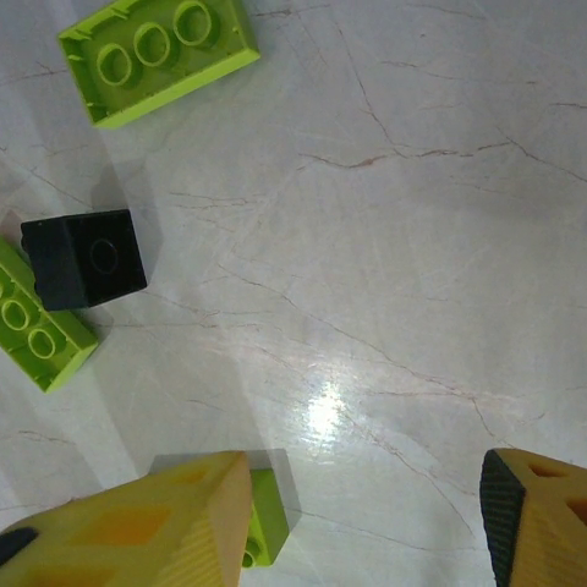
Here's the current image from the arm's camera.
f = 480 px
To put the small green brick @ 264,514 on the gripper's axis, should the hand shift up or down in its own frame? Down.
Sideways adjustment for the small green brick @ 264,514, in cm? 3.8 cm left.
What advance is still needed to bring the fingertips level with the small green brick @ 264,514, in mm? About 61 mm.
